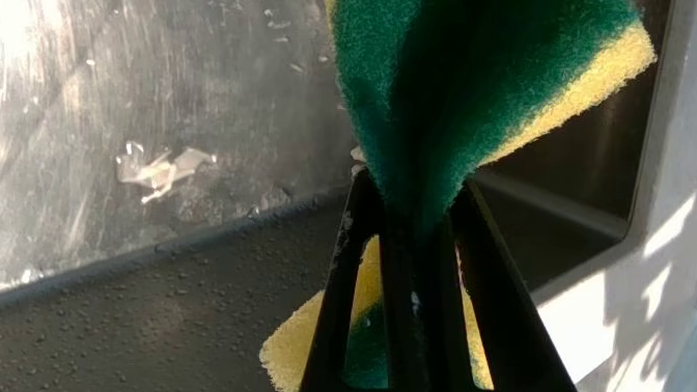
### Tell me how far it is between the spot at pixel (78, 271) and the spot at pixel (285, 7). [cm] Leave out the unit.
24

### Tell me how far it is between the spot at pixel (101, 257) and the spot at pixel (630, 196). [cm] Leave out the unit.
40

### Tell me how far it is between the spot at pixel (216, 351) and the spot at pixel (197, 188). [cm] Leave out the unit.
14

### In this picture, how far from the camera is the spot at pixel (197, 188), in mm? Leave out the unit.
494

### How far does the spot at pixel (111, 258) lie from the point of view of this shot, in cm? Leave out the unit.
46

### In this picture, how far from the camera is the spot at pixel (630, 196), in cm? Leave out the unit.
54

